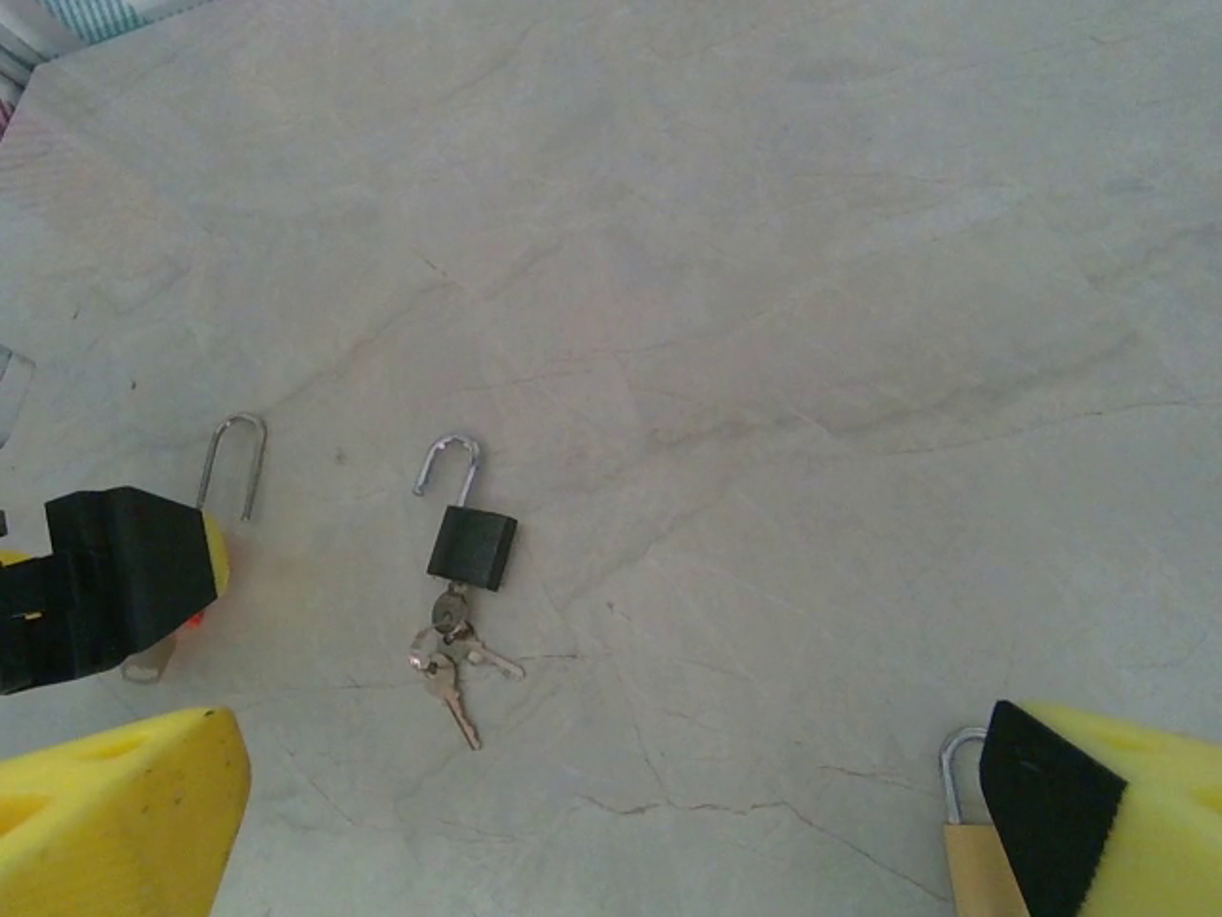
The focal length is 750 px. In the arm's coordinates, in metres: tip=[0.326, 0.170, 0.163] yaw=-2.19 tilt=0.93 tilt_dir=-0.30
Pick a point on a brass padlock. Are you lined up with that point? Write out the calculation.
Brass padlock: pixel (965, 849)
Spot straight below the gripper: (812, 765)
Error right in the picture ~ 0.037 m
Error up in the picture ~ -0.021 m
Picture right, in the arm's axes = (cos(yaw), sin(yaw)) = (cos(-2.19), sin(-2.19)) = (-0.580, -0.814)
Picture up, in the arm's axes = (-sin(yaw), cos(yaw)) = (0.814, -0.580)
Move = error right * picture right + error up * picture up = 0.037 * (-0.580, -0.814) + (-0.021) * (0.814, -0.580) = (-0.039, -0.018) m
New position = tip + move = (0.326, 0.170) + (-0.039, -0.018) = (0.287, 0.152) m
Distance to move = sqrt((-0.039)**2 + (-0.018)**2) = 0.043 m
Lined up (within 0.02 m)? 0.043 >= 0.02, so no
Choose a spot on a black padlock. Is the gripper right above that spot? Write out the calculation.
Black padlock: pixel (472, 545)
Spot straight below the gripper: (812, 765)
Error right in the picture ~ -0.115 m
Error up in the picture ~ 0.078 m
Picture right, in the arm's axes = (cos(yaw), sin(yaw)) = (cos(-2.19), sin(-2.19)) = (-0.580, -0.814)
Picture up, in the arm's axes = (-sin(yaw), cos(yaw)) = (0.814, -0.580)
Move = error right * picture right + error up * picture up = -0.115 * (-0.580, -0.814) + 0.078 * (0.814, -0.580) = (0.130, 0.048) m
New position = tip + move = (0.326, 0.170) + (0.130, 0.048) = (0.456, 0.218) m
Distance to move = sqrt(0.130**2 + 0.048**2) = 0.139 m
Lined up (within 0.02 m)? 0.139 >= 0.02, so no
